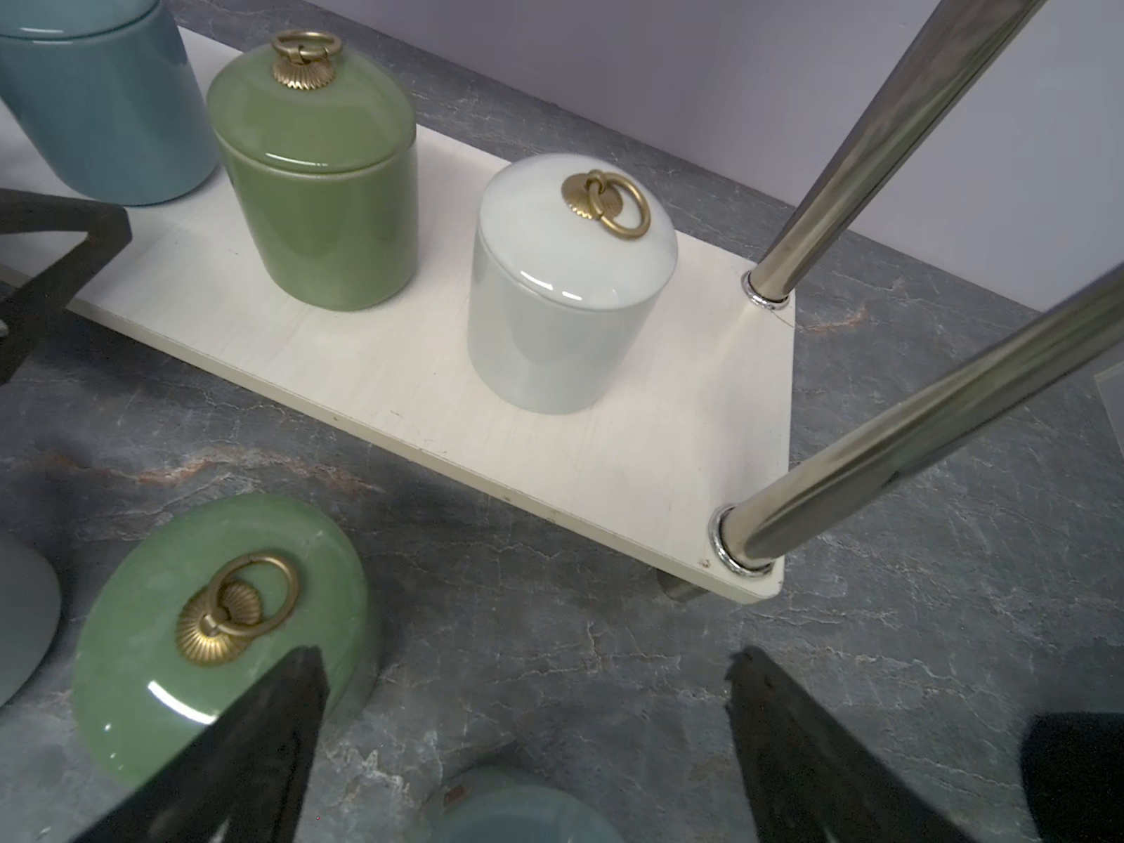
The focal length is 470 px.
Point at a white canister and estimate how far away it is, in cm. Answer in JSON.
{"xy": [575, 235], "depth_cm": 15.7}
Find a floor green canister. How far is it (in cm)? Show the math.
Pixel: (308, 109)
Endpoints: (240, 201), (415, 135)
Apparent size = sqrt((415 - 240)^2 + (201 - 135)^2) = 187 px
Physical size: about 7.3 cm
Distance = focal length * physical size / apparent size = 470 * 7.3 / 187 = 18.3 cm
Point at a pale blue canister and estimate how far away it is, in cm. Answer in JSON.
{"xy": [88, 72], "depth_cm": 18.7}
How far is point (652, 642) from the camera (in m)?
0.245
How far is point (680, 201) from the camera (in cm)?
43.8
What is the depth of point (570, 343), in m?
0.174
